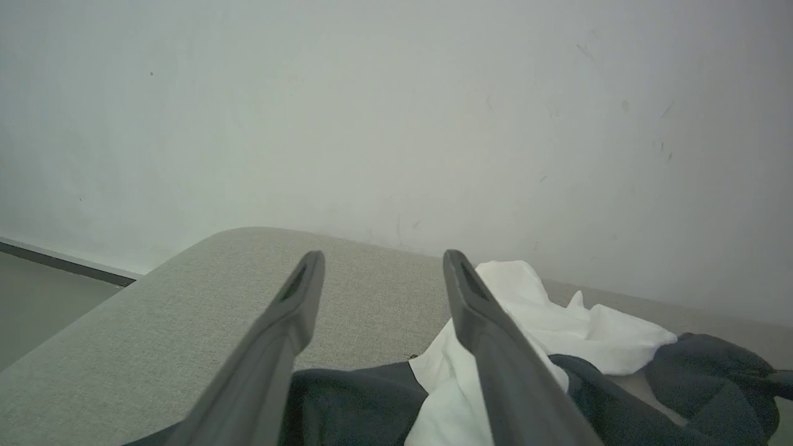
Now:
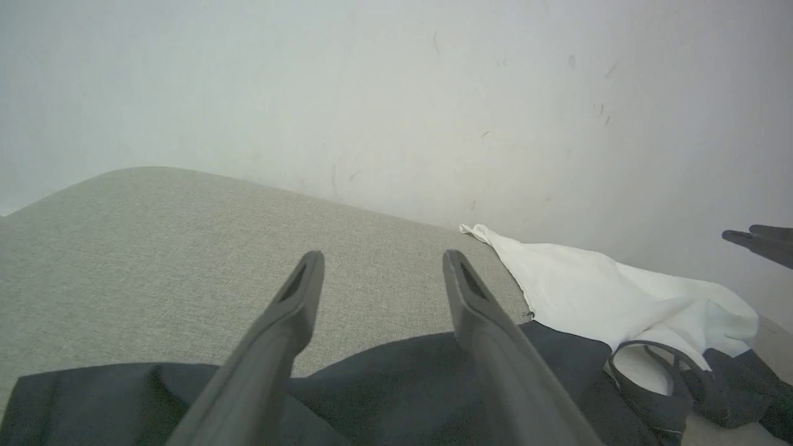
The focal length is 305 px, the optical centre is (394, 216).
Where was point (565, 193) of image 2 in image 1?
[633, 232]
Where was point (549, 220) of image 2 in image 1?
[619, 260]
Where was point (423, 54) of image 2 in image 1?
[478, 115]
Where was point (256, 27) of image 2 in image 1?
[332, 106]
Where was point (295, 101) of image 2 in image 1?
[365, 164]
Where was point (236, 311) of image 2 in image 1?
[341, 360]
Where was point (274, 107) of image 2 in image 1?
[346, 170]
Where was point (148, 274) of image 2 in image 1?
hidden
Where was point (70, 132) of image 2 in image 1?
[178, 199]
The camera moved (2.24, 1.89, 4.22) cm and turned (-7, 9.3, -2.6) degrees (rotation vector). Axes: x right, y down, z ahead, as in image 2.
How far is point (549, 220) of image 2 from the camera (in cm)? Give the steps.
Same point in image 1: (619, 260)
Lens distortion: small
Without the rotation = (619, 260) rotated by (7, -9.3, 2.6) degrees = (547, 228)
Parallax in y = 228 - 220 = 8 px, too small to triangulate
Depth ≈ 57.3 cm
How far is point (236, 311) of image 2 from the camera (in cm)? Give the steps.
Same point in image 1: (341, 360)
Lens distortion: small
Without the rotation = (341, 360) rotated by (7, -9.3, 2.6) degrees = (286, 318)
Parallax in x = 286 - 236 = 50 px
Pixels from centre = 286 - 394 = -108 px
Depth = (focal length · move right - pixels from centre · move ahead) / parallax = (305 · 2.24 - (-108) · 4.22) / 50 = (683.2 - (-455.76)) / 50 = 1138.96 / 50 = 22.8 cm
